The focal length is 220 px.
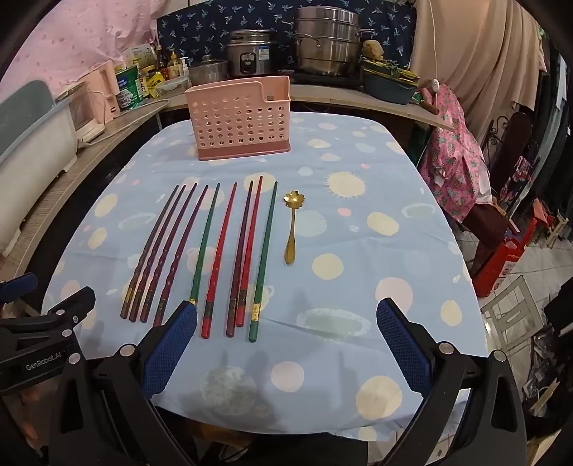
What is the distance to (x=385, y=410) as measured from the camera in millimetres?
146

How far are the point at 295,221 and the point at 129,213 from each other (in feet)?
0.937

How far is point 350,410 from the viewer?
0.495ft

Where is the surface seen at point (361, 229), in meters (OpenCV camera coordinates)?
(0.097, -0.015, 0.284)

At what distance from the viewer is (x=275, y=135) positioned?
0.384 meters

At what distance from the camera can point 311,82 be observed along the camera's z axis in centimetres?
72.8

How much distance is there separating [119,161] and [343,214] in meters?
0.737

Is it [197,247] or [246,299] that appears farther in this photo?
[197,247]

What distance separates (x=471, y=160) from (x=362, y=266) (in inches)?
36.55

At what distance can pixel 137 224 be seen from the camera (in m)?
0.294

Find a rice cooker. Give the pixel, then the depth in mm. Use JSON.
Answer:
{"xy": [253, 56], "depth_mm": 699}

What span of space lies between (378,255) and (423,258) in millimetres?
67

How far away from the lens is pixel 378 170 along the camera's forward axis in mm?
375

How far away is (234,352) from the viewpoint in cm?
18.8

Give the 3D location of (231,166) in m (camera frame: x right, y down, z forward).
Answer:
(-0.103, -0.134, 0.379)

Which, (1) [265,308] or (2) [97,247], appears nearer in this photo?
(1) [265,308]

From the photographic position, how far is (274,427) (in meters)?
0.143

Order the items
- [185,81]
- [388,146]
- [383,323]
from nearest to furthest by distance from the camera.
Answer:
1. [383,323]
2. [388,146]
3. [185,81]
